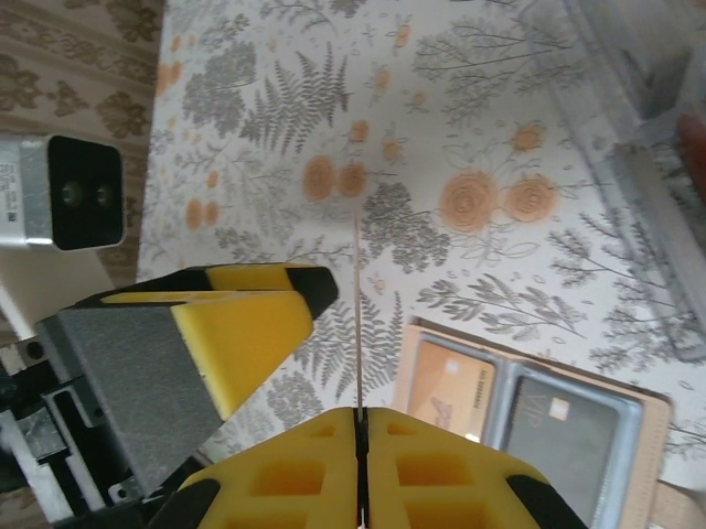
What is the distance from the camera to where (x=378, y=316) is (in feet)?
1.096

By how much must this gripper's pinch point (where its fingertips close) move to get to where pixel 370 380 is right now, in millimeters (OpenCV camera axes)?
(10, 56, 245)

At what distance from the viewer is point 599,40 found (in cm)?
23.8

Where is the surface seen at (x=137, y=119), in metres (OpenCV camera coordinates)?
(-0.333, -0.220, 0.650)

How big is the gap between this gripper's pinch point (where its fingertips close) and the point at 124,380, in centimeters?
7.1

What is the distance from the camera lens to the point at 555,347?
9.82 inches

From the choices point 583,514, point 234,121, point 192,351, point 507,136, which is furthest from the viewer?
point 234,121

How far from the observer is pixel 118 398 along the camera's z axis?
120 mm

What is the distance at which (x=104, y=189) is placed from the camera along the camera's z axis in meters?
0.176

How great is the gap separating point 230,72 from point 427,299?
0.353 metres

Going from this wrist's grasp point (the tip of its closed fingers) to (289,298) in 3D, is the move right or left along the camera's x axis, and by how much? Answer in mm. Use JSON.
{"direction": "left", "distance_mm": 22}

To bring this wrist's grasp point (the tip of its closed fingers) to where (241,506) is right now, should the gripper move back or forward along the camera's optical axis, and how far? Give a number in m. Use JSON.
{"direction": "back", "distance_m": 0.037}

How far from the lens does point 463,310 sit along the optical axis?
0.288 meters

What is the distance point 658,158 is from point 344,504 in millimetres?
241

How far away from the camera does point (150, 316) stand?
0.117 m

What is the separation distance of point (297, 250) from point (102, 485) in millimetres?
280

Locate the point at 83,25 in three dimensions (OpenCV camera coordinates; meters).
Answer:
(-0.372, -0.325, 0.581)

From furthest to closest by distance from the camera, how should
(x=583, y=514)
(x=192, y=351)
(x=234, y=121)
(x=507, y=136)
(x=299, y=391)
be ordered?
(x=234, y=121), (x=299, y=391), (x=507, y=136), (x=583, y=514), (x=192, y=351)

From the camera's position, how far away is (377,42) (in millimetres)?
342

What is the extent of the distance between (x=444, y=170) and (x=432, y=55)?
0.280 ft

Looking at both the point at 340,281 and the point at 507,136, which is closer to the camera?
the point at 507,136

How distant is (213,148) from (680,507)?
0.503 metres

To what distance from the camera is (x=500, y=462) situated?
0.216ft

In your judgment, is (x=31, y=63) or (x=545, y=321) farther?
(x=31, y=63)

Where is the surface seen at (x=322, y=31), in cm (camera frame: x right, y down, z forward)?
(-3.0, -20.9, 38.4)

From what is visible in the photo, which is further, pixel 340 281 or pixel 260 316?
pixel 340 281

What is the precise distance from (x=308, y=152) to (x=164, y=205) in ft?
0.919
